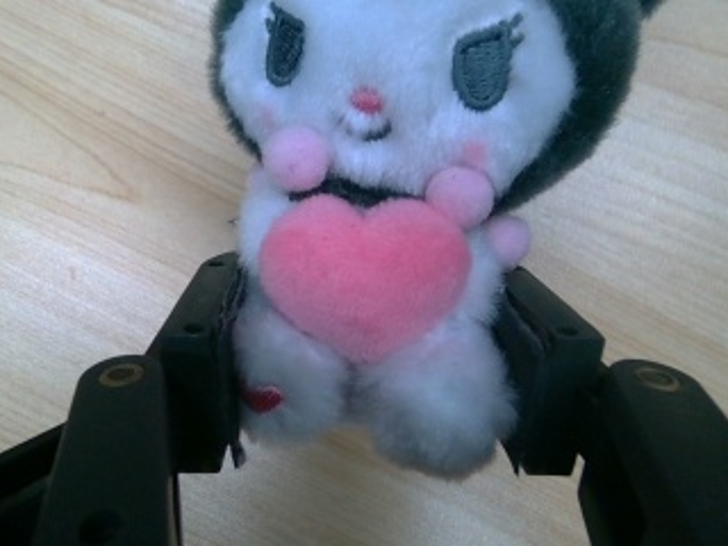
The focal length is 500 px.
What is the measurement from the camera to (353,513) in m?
0.145

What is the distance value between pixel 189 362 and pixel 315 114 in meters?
0.039

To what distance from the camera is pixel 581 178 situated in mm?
148

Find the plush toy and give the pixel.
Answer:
(381, 214)

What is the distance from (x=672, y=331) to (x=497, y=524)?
0.075m

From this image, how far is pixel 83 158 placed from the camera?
139mm

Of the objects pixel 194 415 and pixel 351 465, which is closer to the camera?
pixel 194 415

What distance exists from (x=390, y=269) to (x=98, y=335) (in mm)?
112

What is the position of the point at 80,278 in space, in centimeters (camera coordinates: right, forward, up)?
(-8.4, 13.9, -0.2)

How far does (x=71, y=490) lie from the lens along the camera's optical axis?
4.6cm

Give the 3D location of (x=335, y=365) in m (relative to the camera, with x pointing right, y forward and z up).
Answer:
(-0.004, 0.073, -0.014)

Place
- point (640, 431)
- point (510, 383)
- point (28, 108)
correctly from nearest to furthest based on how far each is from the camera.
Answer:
point (640, 431) → point (510, 383) → point (28, 108)

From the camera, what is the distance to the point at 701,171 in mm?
150

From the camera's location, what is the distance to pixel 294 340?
2.88 inches

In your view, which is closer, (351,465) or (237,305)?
(237,305)

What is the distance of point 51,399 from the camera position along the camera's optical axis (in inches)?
5.47

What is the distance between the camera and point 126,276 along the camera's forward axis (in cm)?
14.0
